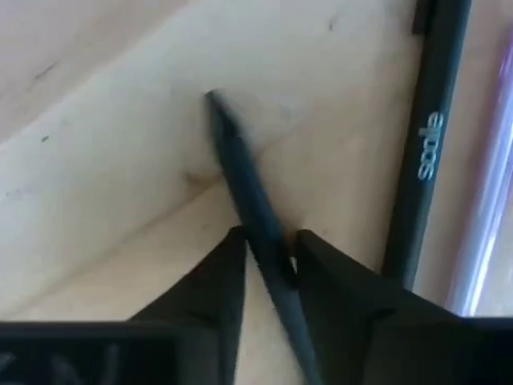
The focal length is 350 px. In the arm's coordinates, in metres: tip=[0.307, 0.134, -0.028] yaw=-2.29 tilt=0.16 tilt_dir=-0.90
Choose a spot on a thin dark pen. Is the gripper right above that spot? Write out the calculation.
Thin dark pen: at (241, 183)
Where the gripper would land: (277, 249)
Gap right in the picture ≈ -0.013 m
Gap up in the picture ≈ 0.025 m
Picture right, in the arm's axes = (cos(yaw), sin(yaw)) = (cos(-2.29), sin(-2.29)) = (-0.659, -0.752)
Picture up, in the arm's axes = (-sin(yaw), cos(yaw)) = (0.752, -0.659)
Move = gap right × picture right + gap up × picture up = -0.013 × (-0.659, -0.752) + 0.025 × (0.752, -0.659) = (0.027, -0.007) m
New position = tip + move = (0.307, 0.134) + (0.027, -0.007) = (0.334, 0.127) m
Length of the move = √(0.027² + (-0.007)²) = 0.028 m
Lined up (within 0.02 m)? 0.028 ≥ 0.02, so no
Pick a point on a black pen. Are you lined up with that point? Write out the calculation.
Black pen: at (429, 150)
Where the gripper would land: (277, 249)
Gap right in the picture ≈ 0.031 m
Gap up in the picture ≈ 0.033 m
Picture right, in the arm's axes = (cos(yaw), sin(yaw)) = (cos(-2.29), sin(-2.29)) = (-0.659, -0.752)
Picture up, in the arm's axes = (-sin(yaw), cos(yaw)) = (0.752, -0.659)
Move = gap right × picture right + gap up × picture up = 0.031 × (-0.659, -0.752) + 0.033 × (0.752, -0.659) = (0.004, -0.045) m
New position = tip + move = (0.307, 0.134) + (0.004, -0.045) = (0.311, 0.089) m
Length of the move = √(0.004² + (-0.045)²) = 0.045 m
Lined up (within 0.02 m)? 0.045 ≥ 0.02, so no
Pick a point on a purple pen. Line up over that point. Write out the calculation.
Purple pen: at (508, 139)
Where the gripper would land: (277, 249)
Gap right in the picture ≈ 0.050 m
Gap up in the picture ≈ 0.036 m
Picture right, in the arm's axes = (cos(yaw), sin(yaw)) = (cos(-2.29), sin(-2.29)) = (-0.659, -0.752)
Picture up, in the arm's axes = (-sin(yaw), cos(yaw)) = (0.752, -0.659)
Move = gap right × picture right + gap up × picture up = 0.050 × (-0.659, -0.752) + 0.036 × (0.752, -0.659) = (-0.006, -0.061) m
New position = tip + move = (0.307, 0.134) + (-0.006, -0.061) = (0.301, 0.073) m
Length of the move = √((-0.006)² + (-0.061)²) = 0.061 m
Lined up to begin with (within 0.02 m)? 0.061 ≥ 0.02, so no
